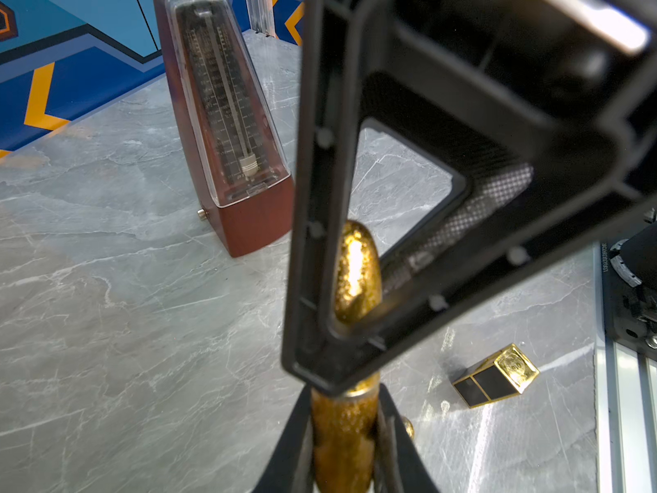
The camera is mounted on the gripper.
As far as I can tell, the gold lipstick located at (343, 435) is 7 centimetres from the camera.
The range from the camera to the spot at (237, 59) is 20 centimetres.
The spot at (42, 131) is at a depth of 43 centimetres.
Taking depth into account, the gold lipstick located at (343, 435) and the spot at (23, 330) are 34 centimetres apart.
The segment joining the spot at (514, 473) and the spot at (212, 271) has a length of 31 centimetres.
